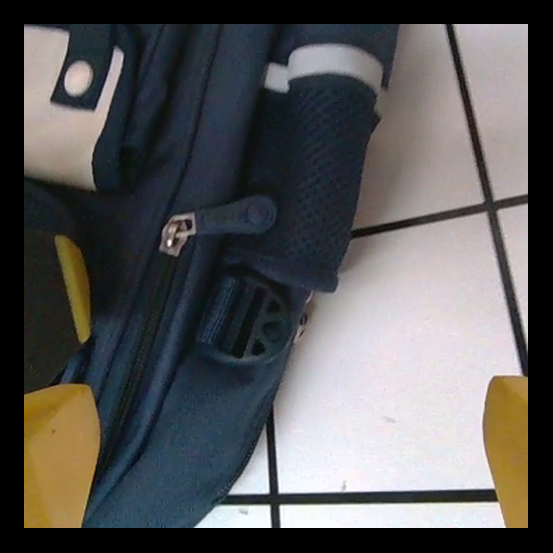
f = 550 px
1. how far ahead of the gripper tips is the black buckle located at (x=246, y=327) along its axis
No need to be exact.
8cm ahead.
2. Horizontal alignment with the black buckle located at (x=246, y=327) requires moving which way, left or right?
Left!
